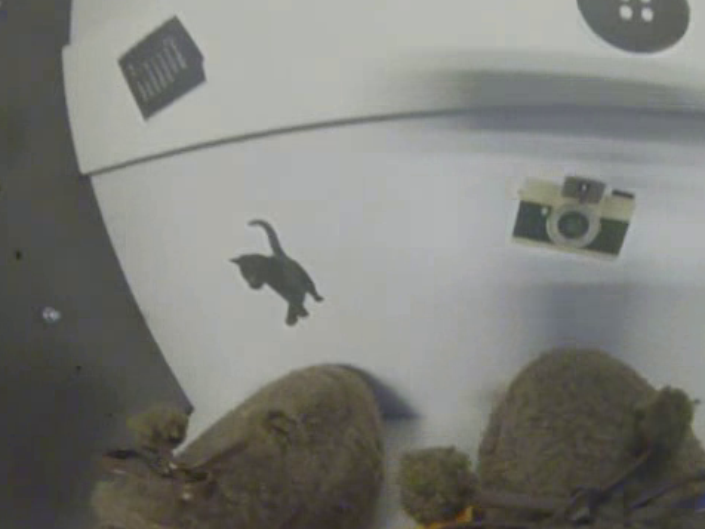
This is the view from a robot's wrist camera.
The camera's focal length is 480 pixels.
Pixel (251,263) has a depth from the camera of 8 in.
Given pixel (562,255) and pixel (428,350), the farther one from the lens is pixel (428,350).
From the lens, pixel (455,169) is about 6 in away.
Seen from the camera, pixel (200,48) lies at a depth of 6 in.
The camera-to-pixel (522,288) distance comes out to 7 in.
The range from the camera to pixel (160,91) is 7 in.
